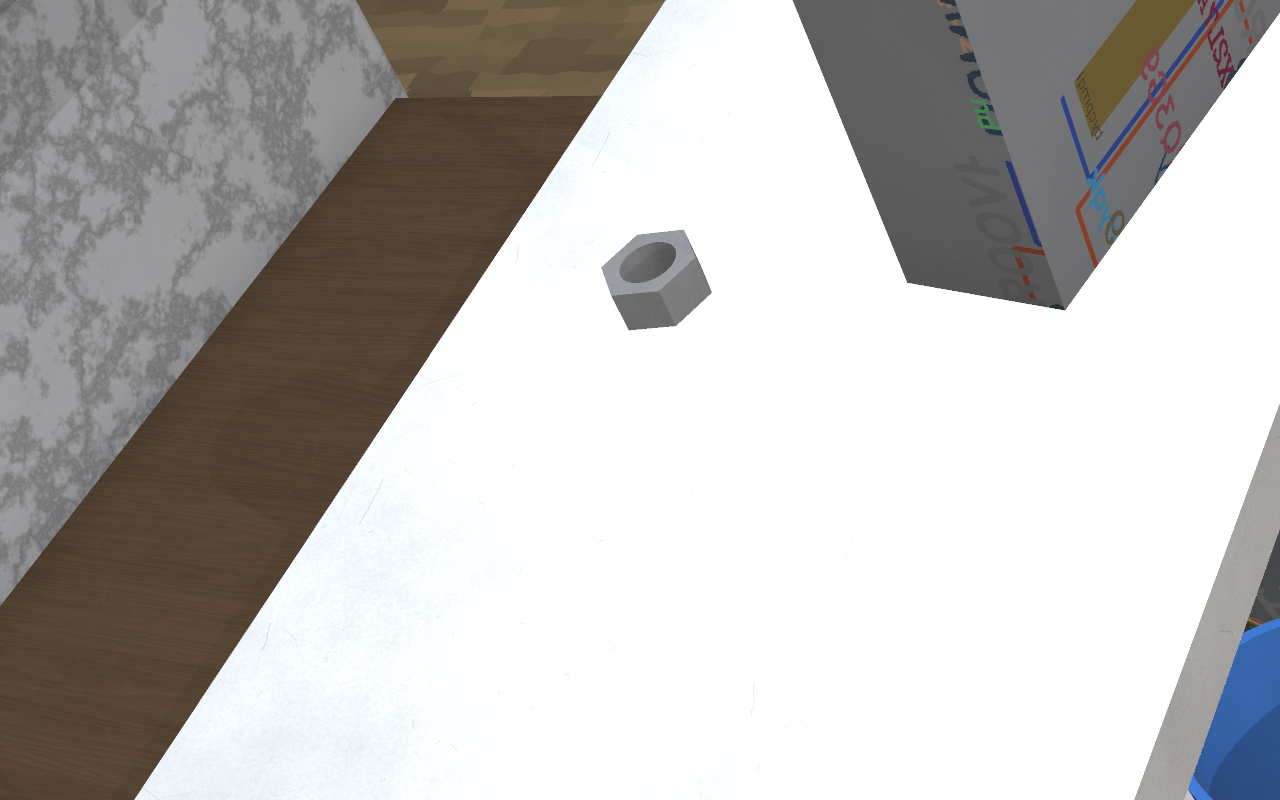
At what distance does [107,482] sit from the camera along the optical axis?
1572mm

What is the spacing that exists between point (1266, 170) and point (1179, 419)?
0.222 feet

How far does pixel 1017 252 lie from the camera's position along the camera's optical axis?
1.483 feet

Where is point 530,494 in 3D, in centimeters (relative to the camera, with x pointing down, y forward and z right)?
(1.9, 47.8, -2.2)

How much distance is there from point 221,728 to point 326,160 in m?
1.308

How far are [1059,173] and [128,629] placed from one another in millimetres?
1090

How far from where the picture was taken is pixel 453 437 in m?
0.501

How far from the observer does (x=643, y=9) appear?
3.554 metres

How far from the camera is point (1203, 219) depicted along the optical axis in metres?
0.462

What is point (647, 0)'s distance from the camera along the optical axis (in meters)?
3.569

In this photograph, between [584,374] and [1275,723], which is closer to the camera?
[584,374]

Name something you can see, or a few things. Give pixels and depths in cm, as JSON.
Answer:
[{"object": "nut", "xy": [656, 280], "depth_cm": 49.6}]

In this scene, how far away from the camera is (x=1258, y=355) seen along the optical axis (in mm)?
429

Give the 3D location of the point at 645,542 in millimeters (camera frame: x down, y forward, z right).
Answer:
(27, 455, 1)

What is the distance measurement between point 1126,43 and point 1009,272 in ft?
0.160

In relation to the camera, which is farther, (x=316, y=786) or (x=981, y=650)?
(x=316, y=786)

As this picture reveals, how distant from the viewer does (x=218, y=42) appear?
5.390 ft

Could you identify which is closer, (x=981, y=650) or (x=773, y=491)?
(x=981, y=650)
